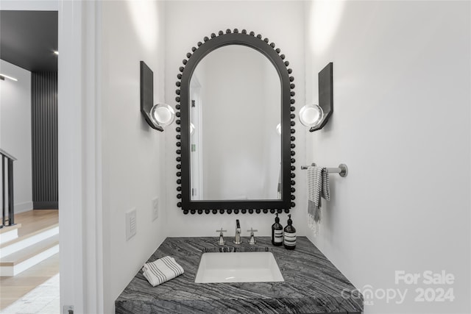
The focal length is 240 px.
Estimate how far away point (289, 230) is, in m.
1.31
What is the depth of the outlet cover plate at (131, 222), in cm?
98.1
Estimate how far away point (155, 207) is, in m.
1.31
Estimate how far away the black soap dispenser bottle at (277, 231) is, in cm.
137.2
